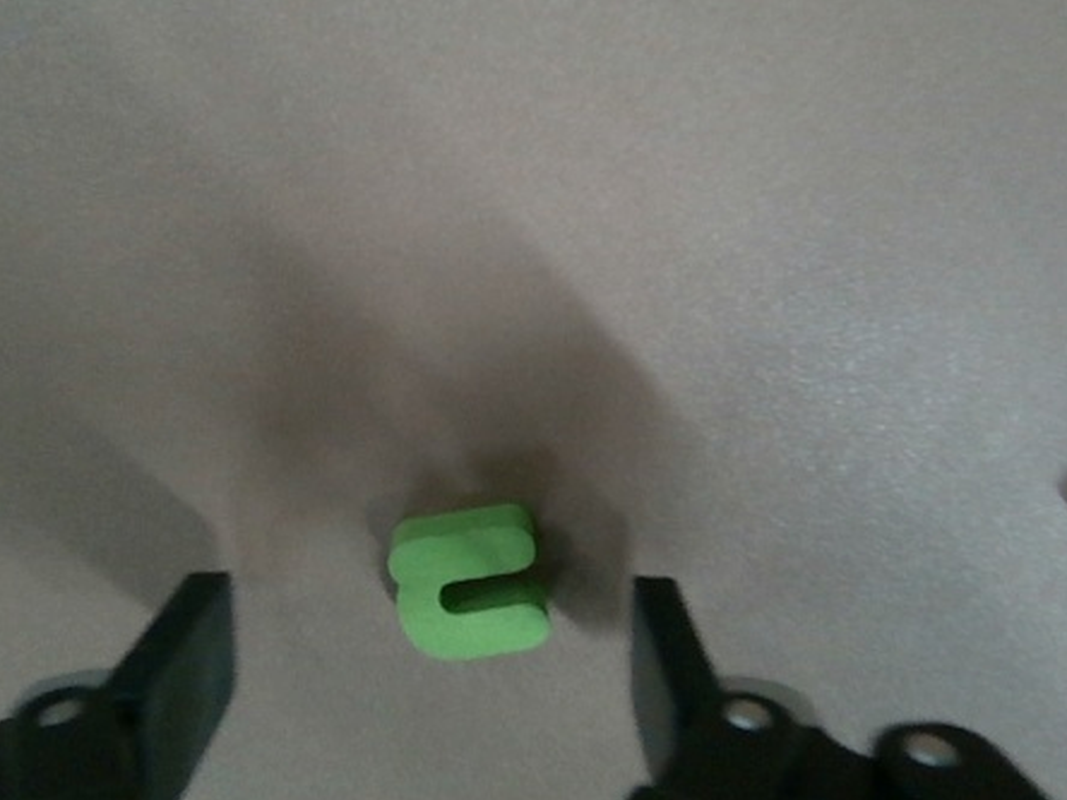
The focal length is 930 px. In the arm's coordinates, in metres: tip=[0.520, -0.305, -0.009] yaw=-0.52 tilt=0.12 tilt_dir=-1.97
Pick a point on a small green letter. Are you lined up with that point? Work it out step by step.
Small green letter: at (467, 582)
Spot straight below the gripper: (429, 648)
Offset right in the picture ≈ 0.007 m
Offset up in the picture ≈ 0.014 m
Picture right, in the arm's axes = (cos(yaw), sin(yaw)) = (cos(-0.52), sin(-0.52)) = (0.868, -0.497)
Picture up, in the arm's axes = (-sin(yaw), cos(yaw)) = (0.497, 0.868)
Move = offset right × picture right + offset up × picture up = 0.007 × (0.868, -0.497) + 0.014 × (0.497, 0.868) = (0.013, 0.009) m
Target = tip + move = (0.520, -0.305) + (0.013, 0.009) = (0.533, -0.296) m
Length of the move = √(0.013² + 0.009²) = 0.016 m
Lined up (within 0.02 m)? 0.016 < 0.02, so yes
